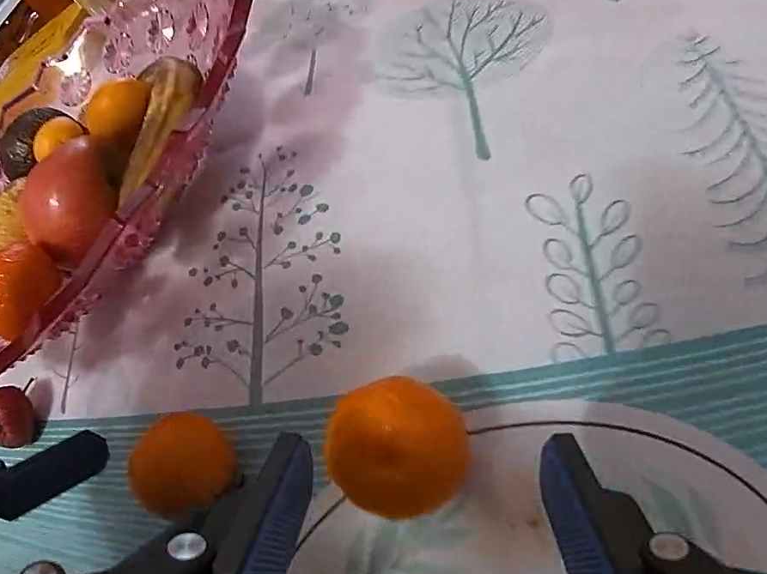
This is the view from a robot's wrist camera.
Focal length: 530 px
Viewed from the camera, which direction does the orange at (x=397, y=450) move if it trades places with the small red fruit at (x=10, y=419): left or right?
Left
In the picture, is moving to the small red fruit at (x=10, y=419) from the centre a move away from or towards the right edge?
Away from
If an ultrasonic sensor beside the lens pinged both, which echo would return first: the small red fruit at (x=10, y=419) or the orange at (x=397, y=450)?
The orange
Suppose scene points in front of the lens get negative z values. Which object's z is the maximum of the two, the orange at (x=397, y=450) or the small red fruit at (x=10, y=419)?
The orange
